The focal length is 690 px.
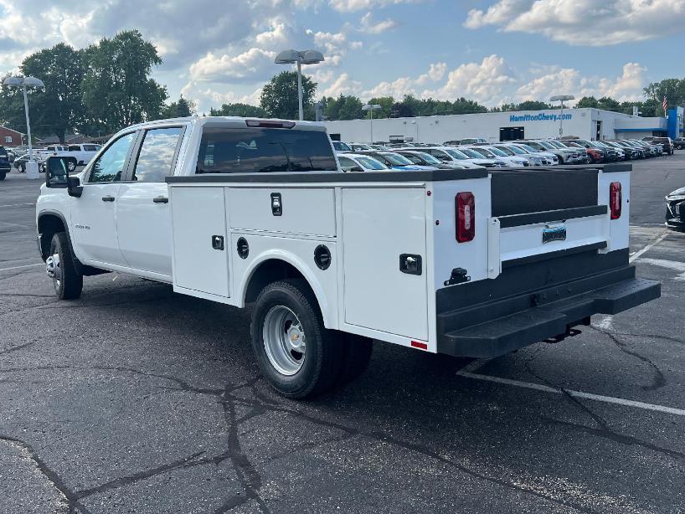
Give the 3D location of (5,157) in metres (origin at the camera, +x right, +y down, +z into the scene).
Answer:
(-18.57, -5.48, 38.08)

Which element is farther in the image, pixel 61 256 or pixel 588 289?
pixel 61 256

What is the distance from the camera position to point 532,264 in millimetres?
4517

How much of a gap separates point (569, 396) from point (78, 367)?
4.03 metres

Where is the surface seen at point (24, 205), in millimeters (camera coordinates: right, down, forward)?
(-10713, -1744, 23324)

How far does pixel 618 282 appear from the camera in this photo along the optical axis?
17.2 feet

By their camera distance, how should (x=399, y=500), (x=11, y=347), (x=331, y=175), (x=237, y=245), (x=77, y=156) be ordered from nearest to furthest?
(x=399, y=500) → (x=331, y=175) → (x=237, y=245) → (x=11, y=347) → (x=77, y=156)

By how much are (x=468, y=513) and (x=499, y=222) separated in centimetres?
167

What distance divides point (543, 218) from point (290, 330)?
1.98m

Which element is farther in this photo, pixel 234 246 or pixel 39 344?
pixel 39 344

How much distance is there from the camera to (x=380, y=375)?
18.3 ft

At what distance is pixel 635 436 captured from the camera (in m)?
4.32

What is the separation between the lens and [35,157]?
48189 millimetres

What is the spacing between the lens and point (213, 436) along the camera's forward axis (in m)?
4.46

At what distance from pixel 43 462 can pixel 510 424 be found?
2.91 m

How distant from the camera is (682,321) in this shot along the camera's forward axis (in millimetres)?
7049

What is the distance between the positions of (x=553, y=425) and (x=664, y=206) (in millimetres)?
16269

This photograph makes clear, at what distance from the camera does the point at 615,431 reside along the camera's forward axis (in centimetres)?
441

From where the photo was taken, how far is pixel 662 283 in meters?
8.96

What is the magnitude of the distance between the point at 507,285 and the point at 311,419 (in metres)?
1.59

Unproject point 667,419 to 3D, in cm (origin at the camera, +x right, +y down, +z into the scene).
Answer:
(217, 108, 457)

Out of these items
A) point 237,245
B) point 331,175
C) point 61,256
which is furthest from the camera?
point 61,256

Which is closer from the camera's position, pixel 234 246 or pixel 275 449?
pixel 275 449
